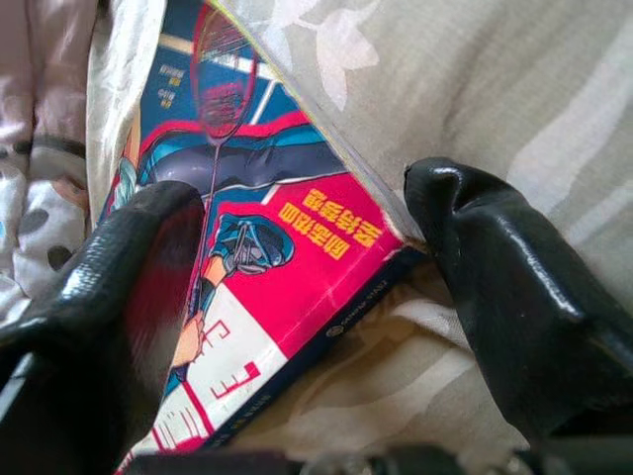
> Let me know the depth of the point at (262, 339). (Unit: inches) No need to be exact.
roughly 5 inches
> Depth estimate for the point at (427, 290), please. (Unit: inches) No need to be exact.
roughly 4 inches
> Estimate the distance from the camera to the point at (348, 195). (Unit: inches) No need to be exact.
roughly 4 inches
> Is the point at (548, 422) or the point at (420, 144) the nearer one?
the point at (548, 422)
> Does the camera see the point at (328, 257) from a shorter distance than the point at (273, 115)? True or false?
true
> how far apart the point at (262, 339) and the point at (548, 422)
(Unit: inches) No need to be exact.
roughly 3 inches
